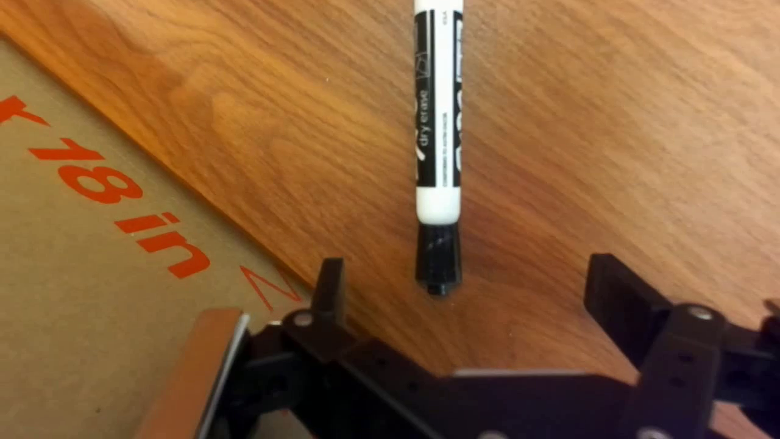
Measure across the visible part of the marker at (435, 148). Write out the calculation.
Physical size ≈ 1.7 cm
Endpoints: (415, 148), (460, 148)
Size in pixels = 460 − 415 = 45 px
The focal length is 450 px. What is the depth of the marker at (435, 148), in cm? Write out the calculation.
Distance from the camera = focal length × physical size / size in pixels = 450 × 1.7 / 45 = 17.0 cm
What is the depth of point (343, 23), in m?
0.192
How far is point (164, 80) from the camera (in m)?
0.210
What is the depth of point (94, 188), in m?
0.185
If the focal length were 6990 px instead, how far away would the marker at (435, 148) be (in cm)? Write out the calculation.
Distance from the camera = focal length × physical size / size in pixels = 6990 × 1.7 / 45 = 264.1 cm
